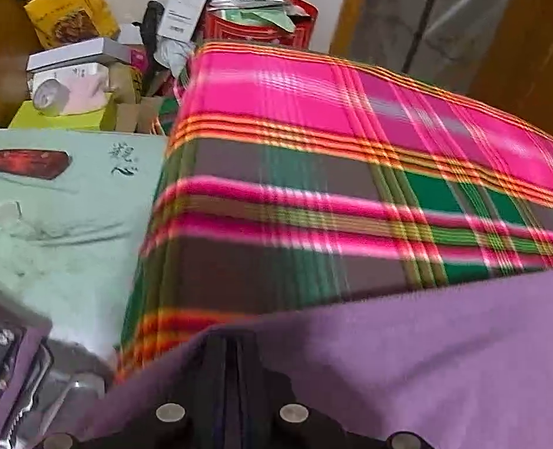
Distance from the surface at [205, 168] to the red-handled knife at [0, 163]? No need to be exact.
About 28 cm.
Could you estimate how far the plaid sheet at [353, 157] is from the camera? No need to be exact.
About 23 cm.
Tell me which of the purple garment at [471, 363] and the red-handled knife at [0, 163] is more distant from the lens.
The red-handled knife.
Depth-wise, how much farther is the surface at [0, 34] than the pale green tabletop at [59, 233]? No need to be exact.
About 34 cm.
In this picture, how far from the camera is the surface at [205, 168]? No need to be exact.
About 19 cm.
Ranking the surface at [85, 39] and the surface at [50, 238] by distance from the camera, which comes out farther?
The surface at [85, 39].
